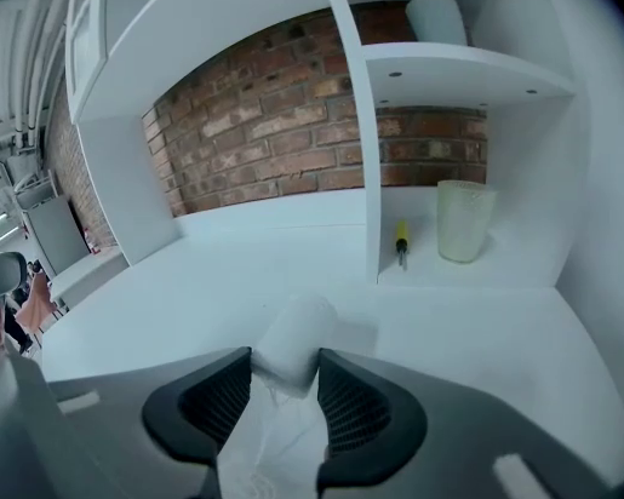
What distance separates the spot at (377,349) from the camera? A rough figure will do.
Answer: About 152 mm.
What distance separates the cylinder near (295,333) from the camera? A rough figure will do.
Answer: About 98 mm.
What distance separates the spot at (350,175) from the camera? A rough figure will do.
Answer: About 477 mm.
